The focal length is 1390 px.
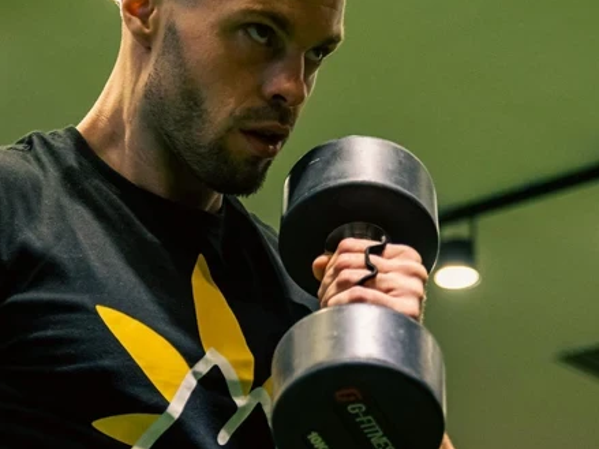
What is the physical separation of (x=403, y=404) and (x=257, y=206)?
376cm

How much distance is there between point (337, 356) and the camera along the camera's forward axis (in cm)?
115

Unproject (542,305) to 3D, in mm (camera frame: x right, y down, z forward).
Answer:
(998, 331, 5777)

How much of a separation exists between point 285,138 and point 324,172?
79mm

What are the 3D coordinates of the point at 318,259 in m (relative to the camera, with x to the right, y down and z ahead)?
(0.02, 0.04, 1.39)

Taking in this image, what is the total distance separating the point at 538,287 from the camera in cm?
560

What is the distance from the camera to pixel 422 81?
414 centimetres

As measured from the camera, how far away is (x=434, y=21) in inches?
151

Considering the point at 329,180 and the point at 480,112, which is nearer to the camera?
the point at 329,180

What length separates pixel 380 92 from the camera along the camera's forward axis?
420 cm

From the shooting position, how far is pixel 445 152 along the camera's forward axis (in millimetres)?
4581

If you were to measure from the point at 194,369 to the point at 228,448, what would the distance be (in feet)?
0.27

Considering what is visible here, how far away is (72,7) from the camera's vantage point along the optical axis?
12.3 feet

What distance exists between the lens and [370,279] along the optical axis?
1289 millimetres

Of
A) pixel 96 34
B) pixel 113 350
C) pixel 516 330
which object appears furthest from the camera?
pixel 516 330

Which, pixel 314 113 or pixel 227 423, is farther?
pixel 314 113

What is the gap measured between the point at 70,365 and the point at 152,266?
0.54 feet

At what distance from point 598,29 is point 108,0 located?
1.34m

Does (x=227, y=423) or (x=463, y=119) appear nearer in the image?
(x=227, y=423)

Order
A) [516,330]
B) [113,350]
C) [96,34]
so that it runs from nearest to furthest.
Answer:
1. [113,350]
2. [96,34]
3. [516,330]

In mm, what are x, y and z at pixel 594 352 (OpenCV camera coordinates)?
(1310, 571, 6259)

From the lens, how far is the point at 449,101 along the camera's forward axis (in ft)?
13.9

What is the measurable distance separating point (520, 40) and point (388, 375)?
287 cm
